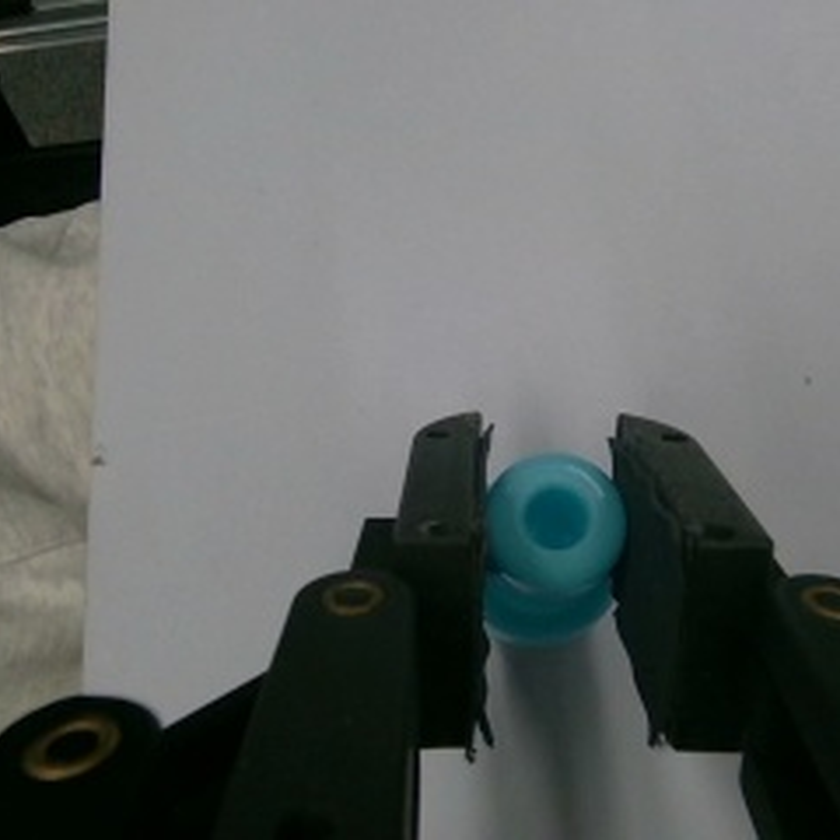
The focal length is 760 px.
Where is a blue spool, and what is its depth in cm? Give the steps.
Location: (558, 519)
Edges: (552, 643), (558, 458)
Apparent size = √((558 - 552)² + (643 - 458)²) = 185 px
True size ≈ 2.3 cm
Distance = focal length · true size / apparent size = 760 · 2.3 / 185 = 9.4 cm
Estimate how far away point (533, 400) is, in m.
0.139
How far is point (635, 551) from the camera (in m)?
0.087
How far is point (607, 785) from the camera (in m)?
0.116
